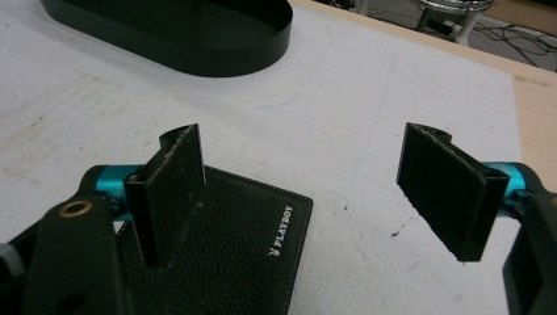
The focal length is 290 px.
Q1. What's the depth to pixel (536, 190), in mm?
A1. 78

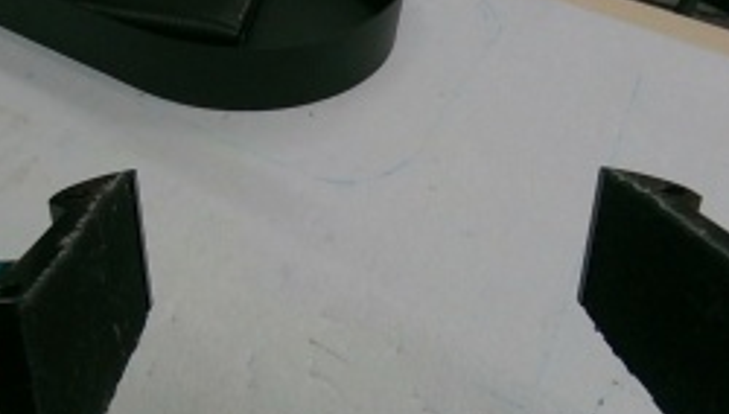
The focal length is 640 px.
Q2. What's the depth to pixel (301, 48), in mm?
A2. 250

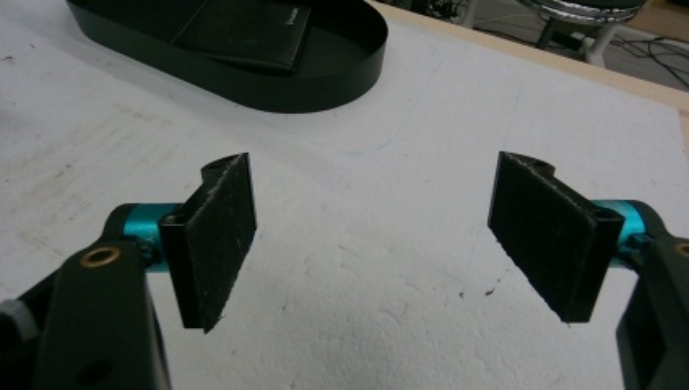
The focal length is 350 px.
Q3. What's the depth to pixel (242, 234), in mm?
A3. 103

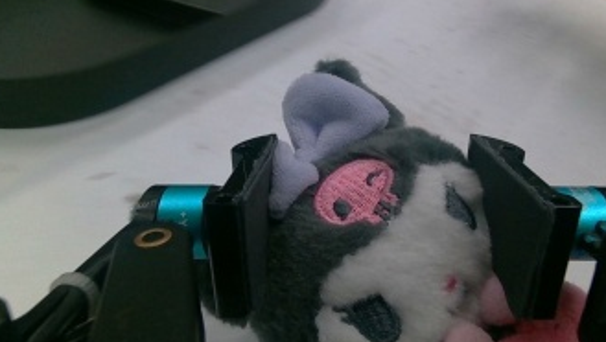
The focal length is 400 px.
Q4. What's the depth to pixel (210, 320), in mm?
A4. 157

